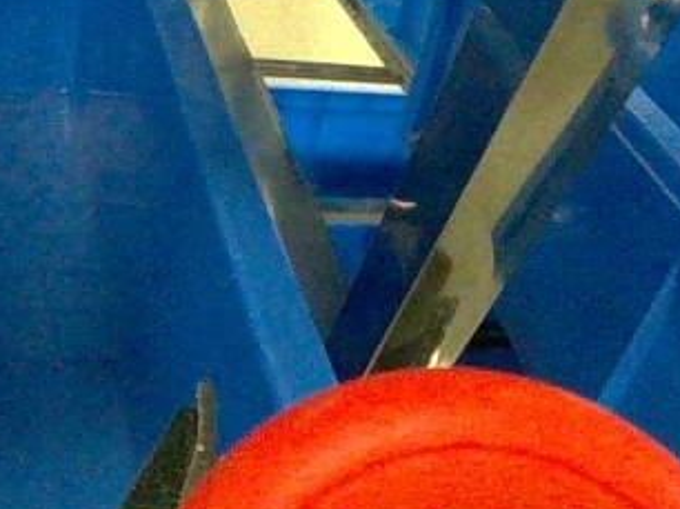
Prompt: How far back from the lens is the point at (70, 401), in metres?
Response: 0.420 metres.

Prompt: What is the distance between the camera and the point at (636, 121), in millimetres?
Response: 388 millimetres.

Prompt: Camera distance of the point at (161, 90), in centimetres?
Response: 35.0 centimetres.

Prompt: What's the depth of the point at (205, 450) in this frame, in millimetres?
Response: 88 millimetres.

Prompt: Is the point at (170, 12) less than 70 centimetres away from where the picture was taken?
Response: Yes.

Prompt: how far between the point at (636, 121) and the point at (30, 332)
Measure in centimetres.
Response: 30.2 centimetres.

